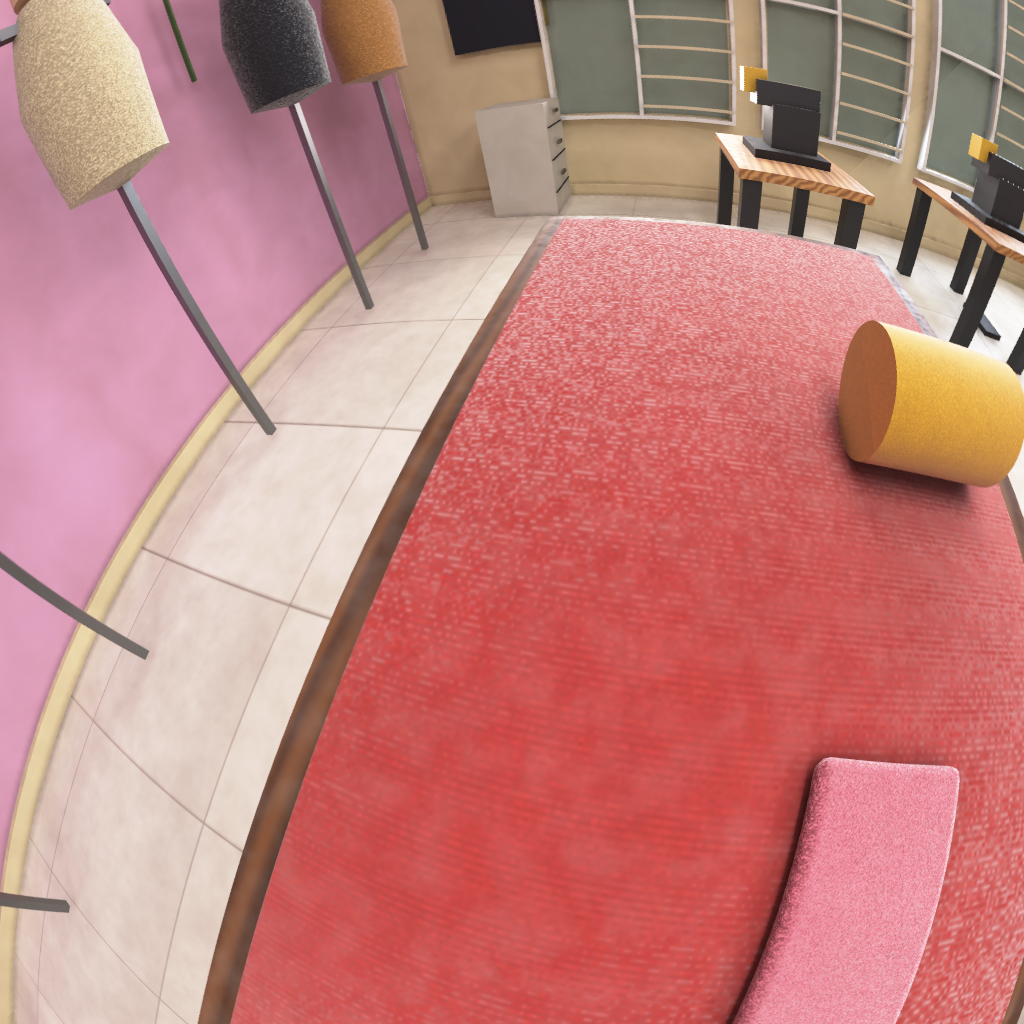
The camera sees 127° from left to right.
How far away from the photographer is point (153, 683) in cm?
127.4

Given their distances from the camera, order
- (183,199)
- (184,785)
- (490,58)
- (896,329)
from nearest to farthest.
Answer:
1. (896,329)
2. (184,785)
3. (183,199)
4. (490,58)

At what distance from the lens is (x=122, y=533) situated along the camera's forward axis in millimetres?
1607

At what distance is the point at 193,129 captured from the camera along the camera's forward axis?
4.421 feet

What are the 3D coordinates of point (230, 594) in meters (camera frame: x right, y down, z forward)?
(-1.024, 0.300, 1.452)

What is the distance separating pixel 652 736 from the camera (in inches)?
14.48

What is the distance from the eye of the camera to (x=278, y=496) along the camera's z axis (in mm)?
1691

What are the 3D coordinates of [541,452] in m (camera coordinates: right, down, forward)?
(0.037, -0.075, 0.581)

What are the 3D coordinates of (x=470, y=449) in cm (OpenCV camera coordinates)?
(-5.5, -8.2, 60.4)

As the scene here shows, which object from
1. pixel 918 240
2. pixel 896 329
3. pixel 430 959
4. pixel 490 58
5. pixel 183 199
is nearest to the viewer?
pixel 430 959

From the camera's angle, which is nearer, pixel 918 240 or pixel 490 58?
pixel 918 240

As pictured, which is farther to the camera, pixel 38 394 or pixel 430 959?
pixel 38 394

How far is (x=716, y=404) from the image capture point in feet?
1.918

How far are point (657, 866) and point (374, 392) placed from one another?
2005 mm

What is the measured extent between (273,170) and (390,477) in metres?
2.140

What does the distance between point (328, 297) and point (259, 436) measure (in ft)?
4.272

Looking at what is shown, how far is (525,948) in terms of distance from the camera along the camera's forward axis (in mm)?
269

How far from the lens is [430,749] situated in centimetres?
39.2

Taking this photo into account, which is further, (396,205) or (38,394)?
(396,205)

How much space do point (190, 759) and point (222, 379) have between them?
6.134 ft

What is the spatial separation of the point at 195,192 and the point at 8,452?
1.512 m

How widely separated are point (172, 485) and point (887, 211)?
5.350 m

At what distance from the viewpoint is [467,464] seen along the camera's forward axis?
1.933 feet
